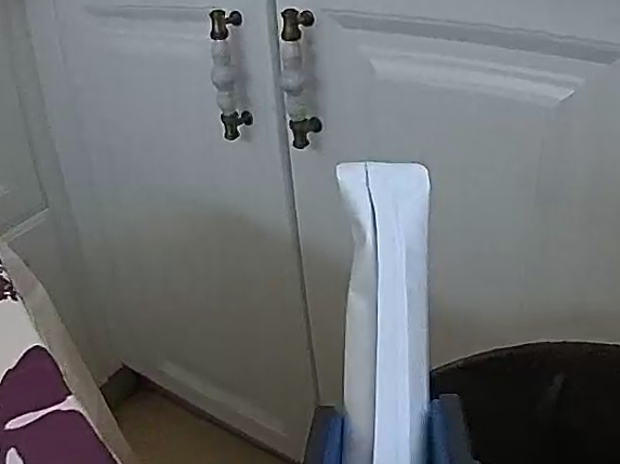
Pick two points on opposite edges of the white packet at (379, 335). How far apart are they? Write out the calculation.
Physical span ≈ 1.6 cm
Edge pixels: (345, 335), (427, 335)
Apparent span = 427 - 345 = 82 px
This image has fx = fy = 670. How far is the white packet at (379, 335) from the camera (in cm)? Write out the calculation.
Depth = focal length × physical span / apparent span = 670 × 1.6 / 82 = 13.1 cm
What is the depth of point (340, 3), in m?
0.478
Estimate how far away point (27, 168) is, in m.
0.764
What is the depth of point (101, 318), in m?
0.953
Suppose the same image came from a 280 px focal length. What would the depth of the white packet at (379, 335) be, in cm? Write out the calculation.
Depth = focal length × physical span / apparent span = 280 × 1.6 / 82 = 5.5 cm
